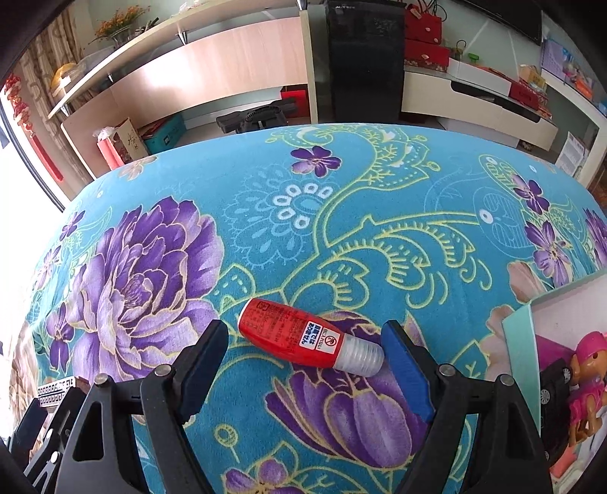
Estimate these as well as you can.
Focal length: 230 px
### From the point at (252, 236), how far is the point at (346, 412)? [inches]
5.0 inches.

### Say the depth of the point at (440, 297). [inches]
4.9 inches.

### Is the point at (290, 423) at a shallower depth than the point at (246, 102)? True or false?
True.

### How far does the camera sit from the point at (231, 110)? [inches]
47.4 inches.

### how far away is the point at (346, 412) from the camera in this shot
[inches]
4.0 inches.

### What's the depth of the point at (296, 368) in this frame? [inches]
4.6 inches.

### Need depth of the point at (252, 236) from the camera. [inches]
6.3 inches.

